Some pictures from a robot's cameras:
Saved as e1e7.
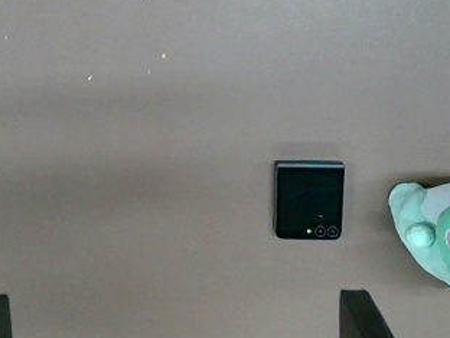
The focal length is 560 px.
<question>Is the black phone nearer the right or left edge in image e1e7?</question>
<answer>right</answer>
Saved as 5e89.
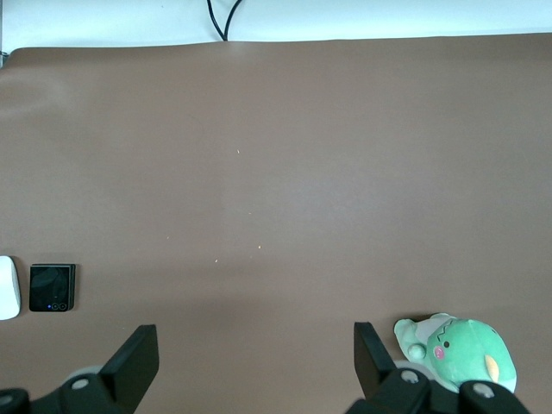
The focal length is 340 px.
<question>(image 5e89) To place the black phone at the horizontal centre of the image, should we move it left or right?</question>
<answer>right</answer>
